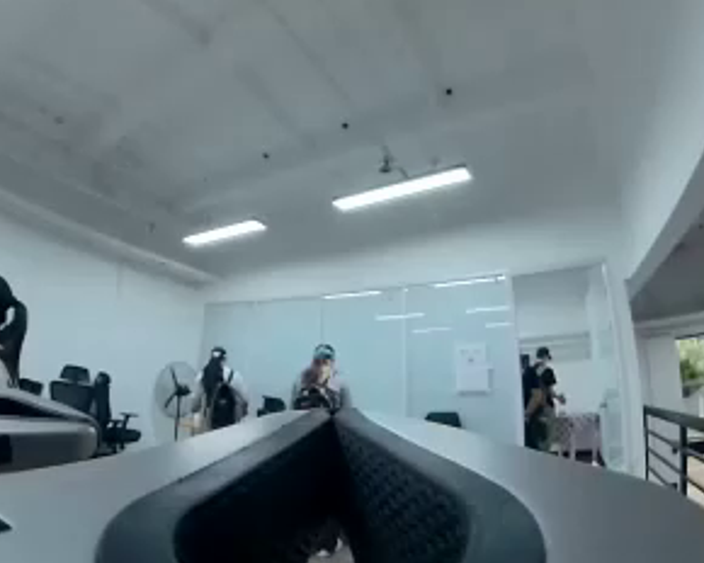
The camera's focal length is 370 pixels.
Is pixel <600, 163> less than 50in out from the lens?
no

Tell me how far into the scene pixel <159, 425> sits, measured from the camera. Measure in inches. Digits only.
191.4

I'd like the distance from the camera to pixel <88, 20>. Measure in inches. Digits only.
84.0

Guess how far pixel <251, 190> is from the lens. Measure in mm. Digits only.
4290

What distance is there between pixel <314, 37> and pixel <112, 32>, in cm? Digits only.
171.9

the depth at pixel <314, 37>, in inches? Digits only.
96.8

